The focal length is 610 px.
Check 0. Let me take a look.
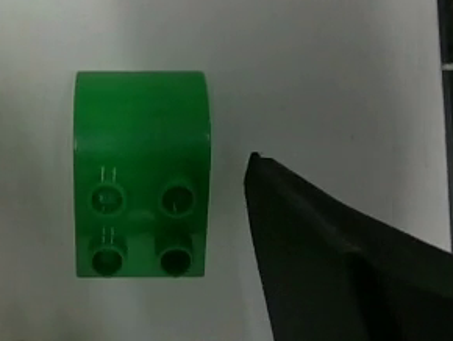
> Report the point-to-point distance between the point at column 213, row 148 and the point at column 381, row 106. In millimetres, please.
Close to 44 millimetres.
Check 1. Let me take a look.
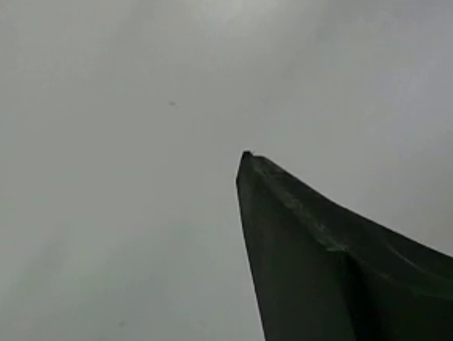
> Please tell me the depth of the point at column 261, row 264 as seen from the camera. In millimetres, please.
Approximately 135 millimetres.
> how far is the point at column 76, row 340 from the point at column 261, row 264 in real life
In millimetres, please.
~302 millimetres
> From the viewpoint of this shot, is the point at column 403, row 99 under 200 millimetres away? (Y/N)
N
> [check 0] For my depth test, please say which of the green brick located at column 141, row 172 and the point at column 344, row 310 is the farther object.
The more distant is the green brick located at column 141, row 172.
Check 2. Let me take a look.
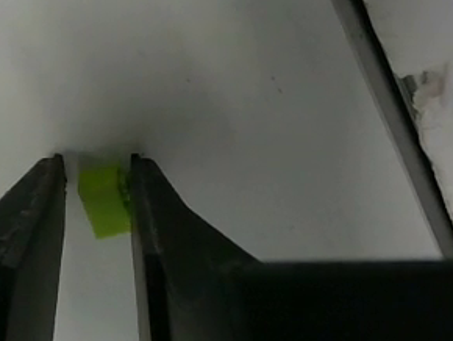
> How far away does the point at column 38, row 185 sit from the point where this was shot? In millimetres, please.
Approximately 121 millimetres.
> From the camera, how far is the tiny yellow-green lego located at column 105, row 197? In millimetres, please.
That's 143 millimetres.
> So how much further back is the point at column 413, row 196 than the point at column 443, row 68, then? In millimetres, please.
Around 25 millimetres deeper.
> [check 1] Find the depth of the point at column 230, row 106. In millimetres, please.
It's 389 millimetres away.
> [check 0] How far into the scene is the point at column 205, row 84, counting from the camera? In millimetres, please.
It's about 151 millimetres away.
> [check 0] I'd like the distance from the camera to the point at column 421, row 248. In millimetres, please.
I'd estimate 97 millimetres.
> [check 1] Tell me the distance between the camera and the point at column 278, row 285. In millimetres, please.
Around 122 millimetres.
